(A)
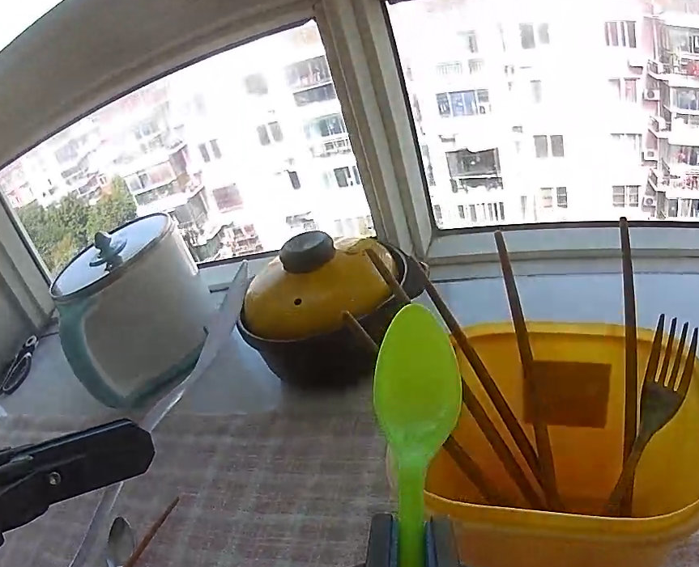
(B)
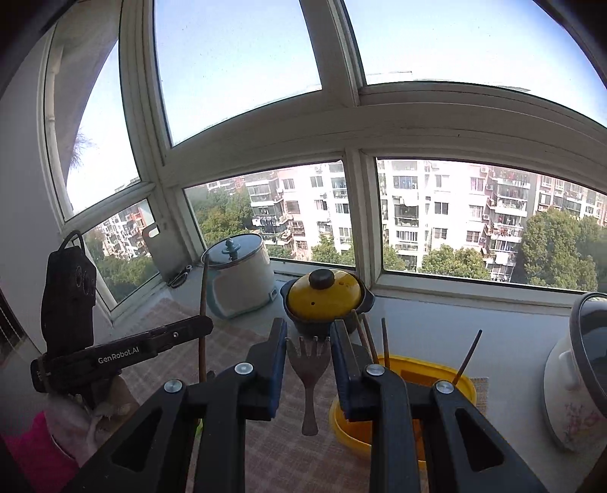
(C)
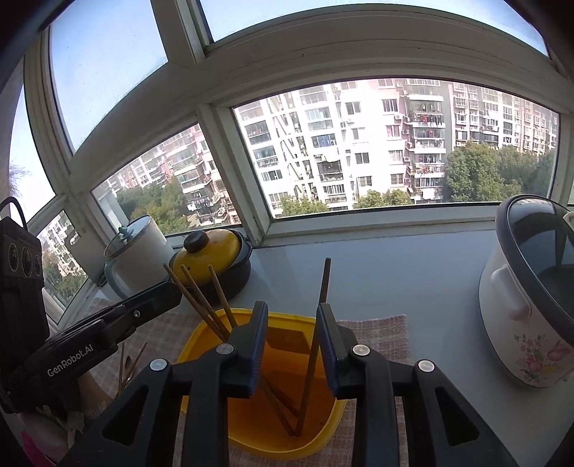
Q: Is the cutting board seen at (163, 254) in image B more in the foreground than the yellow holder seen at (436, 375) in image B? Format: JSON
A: {"value": false}
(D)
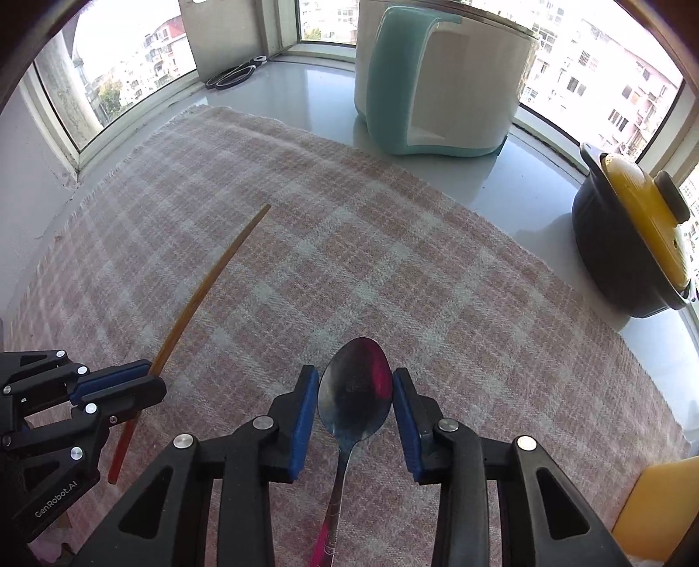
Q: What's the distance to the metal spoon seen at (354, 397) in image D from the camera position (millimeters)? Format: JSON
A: {"value_mm": 109}
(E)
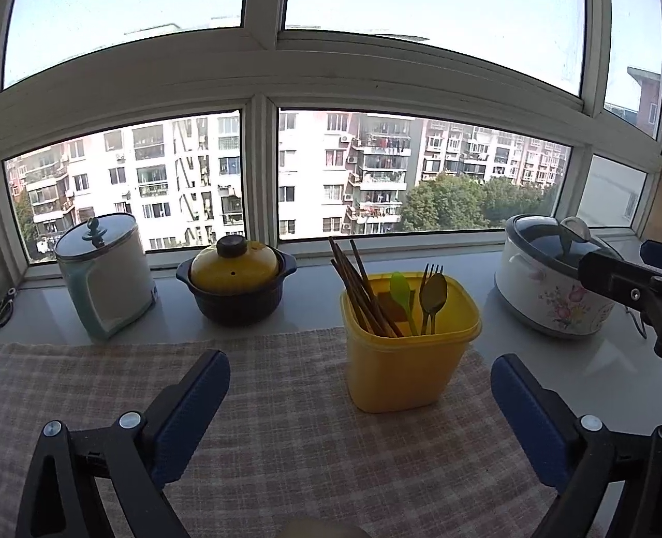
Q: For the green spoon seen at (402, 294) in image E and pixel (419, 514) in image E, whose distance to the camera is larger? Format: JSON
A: {"value": "green spoon seen at (402, 294) in image E"}
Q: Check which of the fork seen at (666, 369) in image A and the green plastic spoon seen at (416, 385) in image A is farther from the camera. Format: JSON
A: {"value": "fork"}
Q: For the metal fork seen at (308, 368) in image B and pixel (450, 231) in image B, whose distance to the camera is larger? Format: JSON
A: {"value": "pixel (450, 231) in image B"}
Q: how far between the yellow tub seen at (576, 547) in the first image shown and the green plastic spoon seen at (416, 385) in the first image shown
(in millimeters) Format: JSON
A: {"value_mm": 108}
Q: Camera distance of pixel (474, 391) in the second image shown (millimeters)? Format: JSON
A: {"value_mm": 167}
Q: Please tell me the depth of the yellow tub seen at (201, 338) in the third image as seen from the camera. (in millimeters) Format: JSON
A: {"value_mm": 190}
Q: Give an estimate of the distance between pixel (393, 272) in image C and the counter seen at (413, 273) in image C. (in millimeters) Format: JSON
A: {"value_mm": 37}
